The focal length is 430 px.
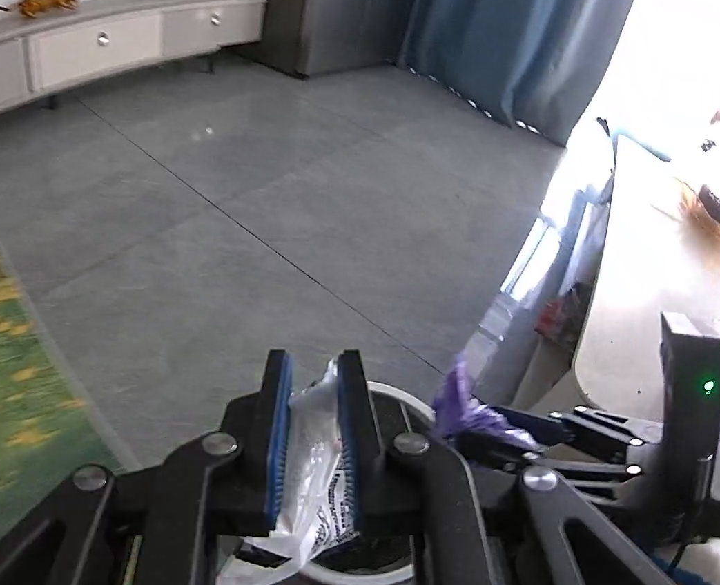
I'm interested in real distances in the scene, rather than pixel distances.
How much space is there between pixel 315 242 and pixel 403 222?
30.1cm

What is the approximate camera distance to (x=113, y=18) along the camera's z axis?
1.153m

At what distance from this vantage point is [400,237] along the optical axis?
118.8 cm

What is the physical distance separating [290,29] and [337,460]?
210.4 centimetres

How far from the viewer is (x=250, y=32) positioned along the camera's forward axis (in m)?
1.760

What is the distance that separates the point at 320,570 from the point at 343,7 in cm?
216.0

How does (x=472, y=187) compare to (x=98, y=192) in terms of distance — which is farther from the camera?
(x=472, y=187)

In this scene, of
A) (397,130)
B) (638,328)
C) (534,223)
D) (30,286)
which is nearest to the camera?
(638,328)

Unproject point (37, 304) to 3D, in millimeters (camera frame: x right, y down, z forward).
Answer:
(-690, 45, 724)

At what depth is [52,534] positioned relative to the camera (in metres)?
0.049

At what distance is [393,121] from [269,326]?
1.248 m

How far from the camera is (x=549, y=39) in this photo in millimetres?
1760

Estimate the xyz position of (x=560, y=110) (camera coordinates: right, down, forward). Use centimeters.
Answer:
(114.1, -96.4, 200.8)

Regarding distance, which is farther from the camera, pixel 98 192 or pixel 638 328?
pixel 98 192

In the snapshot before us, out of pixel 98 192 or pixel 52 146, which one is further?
pixel 52 146

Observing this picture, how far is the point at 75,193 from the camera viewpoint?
3.239 ft

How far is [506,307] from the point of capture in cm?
110.3

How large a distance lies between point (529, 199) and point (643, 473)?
1558 millimetres

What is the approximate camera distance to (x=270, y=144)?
4.539ft

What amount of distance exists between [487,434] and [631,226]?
0.662m

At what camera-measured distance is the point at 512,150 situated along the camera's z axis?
188.1 cm

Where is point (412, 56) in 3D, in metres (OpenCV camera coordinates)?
(0.358, -1.446, 2.337)

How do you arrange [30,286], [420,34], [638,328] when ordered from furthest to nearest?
1. [420,34]
2. [30,286]
3. [638,328]
